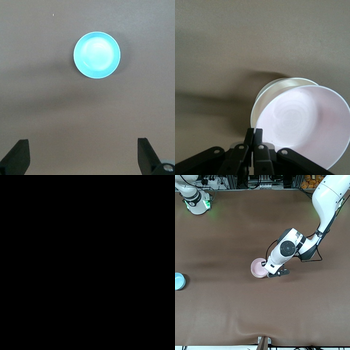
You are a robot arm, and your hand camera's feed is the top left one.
Please give the three-axis offset from the jaws to the blue bowl @ column 96, row 54. Spell it out.
right by seventeen millimetres, up by seventy-four millimetres and forward by three hundred fifty-nine millimetres
